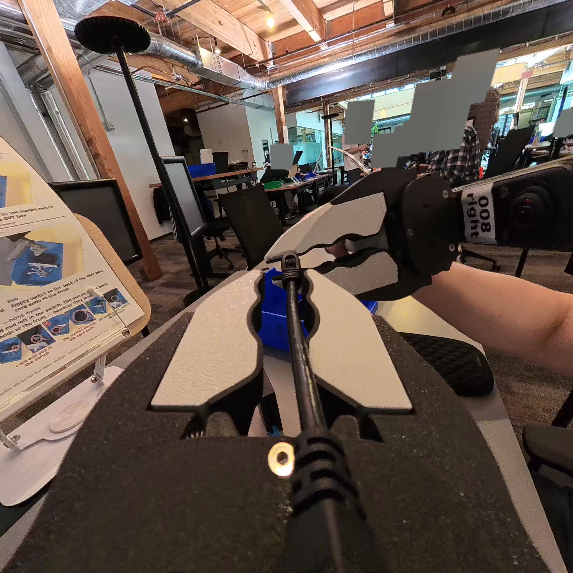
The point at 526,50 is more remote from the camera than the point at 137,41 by 2.99 meters.
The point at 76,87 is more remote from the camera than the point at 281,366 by 1.73 meters.
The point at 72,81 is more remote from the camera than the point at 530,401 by 1.11 meters.
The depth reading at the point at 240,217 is 1.36 meters.
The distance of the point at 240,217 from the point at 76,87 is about 2.35 meters.
